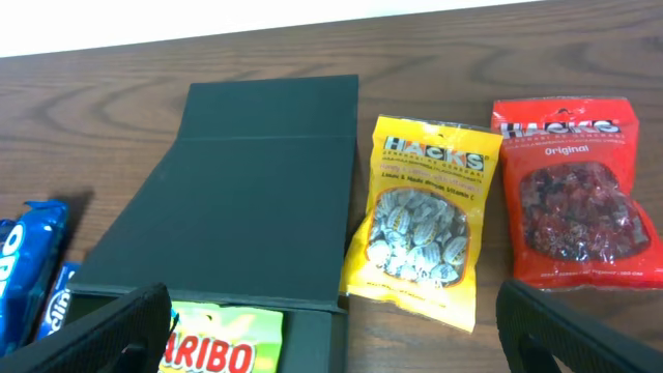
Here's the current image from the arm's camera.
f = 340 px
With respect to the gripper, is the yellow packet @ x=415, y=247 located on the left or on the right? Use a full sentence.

To grasp the yellow packet @ x=415, y=247, the jaws have to slide right.

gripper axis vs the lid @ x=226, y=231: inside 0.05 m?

no

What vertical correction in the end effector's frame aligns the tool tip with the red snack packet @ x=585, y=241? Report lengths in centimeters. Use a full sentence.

The gripper's vertical error to the red snack packet @ x=585, y=241, expressed in its own frame, is 7.0 cm down.

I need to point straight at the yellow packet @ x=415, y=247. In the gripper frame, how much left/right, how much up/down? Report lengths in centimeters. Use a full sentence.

The alignment correction needed for the yellow packet @ x=415, y=247 in the gripper frame is 6.9 cm to the right and 8.7 cm down.

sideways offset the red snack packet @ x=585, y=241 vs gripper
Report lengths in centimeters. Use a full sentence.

The arm's lateral step to align the jaws with the red snack packet @ x=585, y=241 is 19.1 cm to the right.

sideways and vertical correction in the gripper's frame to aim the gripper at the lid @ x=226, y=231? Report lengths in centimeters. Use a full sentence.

The sideways and vertical offset from the gripper's axis to the lid @ x=226, y=231 is 8.1 cm to the left and 7.1 cm down.

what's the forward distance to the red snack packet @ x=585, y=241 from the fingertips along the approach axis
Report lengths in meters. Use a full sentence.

The remaining forward travel before the fingers are even with the red snack packet @ x=585, y=241 is 0.137 m.

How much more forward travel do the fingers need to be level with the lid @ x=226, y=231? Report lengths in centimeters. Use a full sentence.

Projected onto the approach axis, the distance from the fingertips to the lid @ x=226, y=231 comes to 15.2 cm.

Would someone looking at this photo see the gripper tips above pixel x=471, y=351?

Yes.

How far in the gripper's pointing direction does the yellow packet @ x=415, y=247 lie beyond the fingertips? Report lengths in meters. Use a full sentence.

The approach-axis offset between the TCP and the yellow packet @ x=415, y=247 is 0.154 m.

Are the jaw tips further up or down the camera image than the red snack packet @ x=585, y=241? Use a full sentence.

In the camera image, the jaw tips appear further down.

